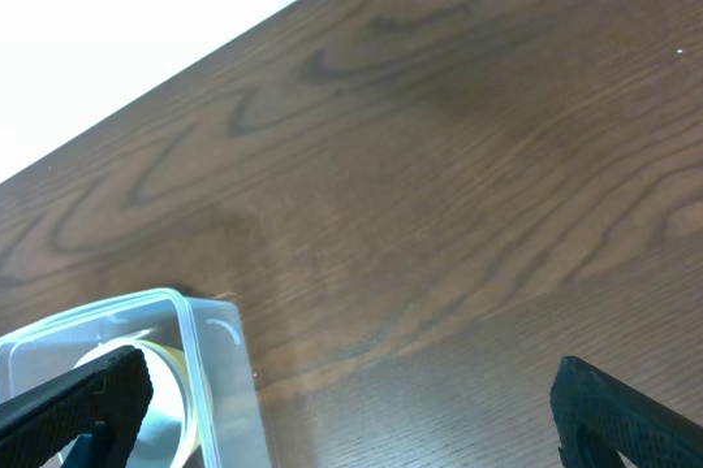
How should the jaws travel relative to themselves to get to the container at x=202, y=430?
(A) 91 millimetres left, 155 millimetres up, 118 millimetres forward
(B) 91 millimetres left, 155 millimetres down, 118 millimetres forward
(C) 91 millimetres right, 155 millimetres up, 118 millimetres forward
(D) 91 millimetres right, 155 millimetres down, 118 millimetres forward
(B)

